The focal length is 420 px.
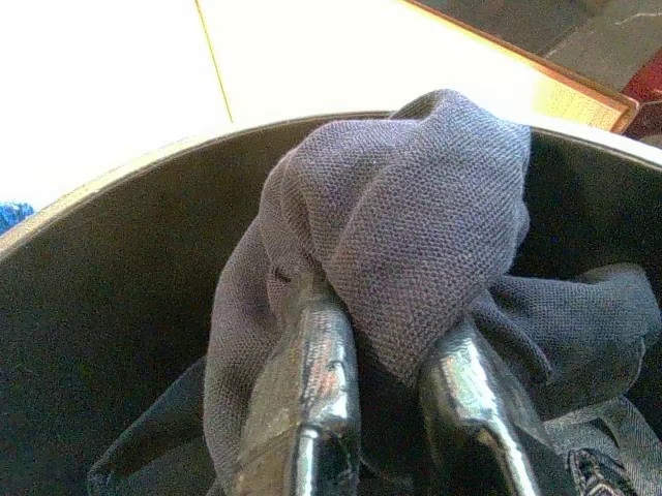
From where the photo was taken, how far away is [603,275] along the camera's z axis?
0.139 meters

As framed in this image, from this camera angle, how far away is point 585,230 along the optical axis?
0.157 m

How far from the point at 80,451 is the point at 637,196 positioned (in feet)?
0.795

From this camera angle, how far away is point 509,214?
0.078 m

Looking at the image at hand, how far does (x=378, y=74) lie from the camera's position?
0.611 meters

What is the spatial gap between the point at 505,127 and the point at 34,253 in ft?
0.494

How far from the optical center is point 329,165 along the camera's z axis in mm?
84

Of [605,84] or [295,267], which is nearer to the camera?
[295,267]

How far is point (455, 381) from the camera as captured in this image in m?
0.060

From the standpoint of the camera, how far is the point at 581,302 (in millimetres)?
117

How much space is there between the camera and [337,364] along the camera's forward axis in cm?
6.2

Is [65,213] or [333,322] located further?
[65,213]

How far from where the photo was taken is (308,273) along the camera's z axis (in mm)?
86

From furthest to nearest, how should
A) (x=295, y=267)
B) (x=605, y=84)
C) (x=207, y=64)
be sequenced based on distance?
(x=207, y=64), (x=605, y=84), (x=295, y=267)

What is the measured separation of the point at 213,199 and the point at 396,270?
0.395ft

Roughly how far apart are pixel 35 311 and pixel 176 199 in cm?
6.3

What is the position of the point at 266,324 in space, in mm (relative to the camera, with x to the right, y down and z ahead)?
(-17, 19, 104)

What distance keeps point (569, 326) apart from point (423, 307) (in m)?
0.069

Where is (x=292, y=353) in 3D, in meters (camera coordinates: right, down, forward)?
(-0.007, 0.017, 0.066)

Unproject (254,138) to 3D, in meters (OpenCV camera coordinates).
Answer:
(-0.031, -0.042, 0.160)

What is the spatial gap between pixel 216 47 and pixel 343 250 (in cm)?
101.5

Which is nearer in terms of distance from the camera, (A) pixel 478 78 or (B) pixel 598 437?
(B) pixel 598 437

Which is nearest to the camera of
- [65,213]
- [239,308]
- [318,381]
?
[318,381]
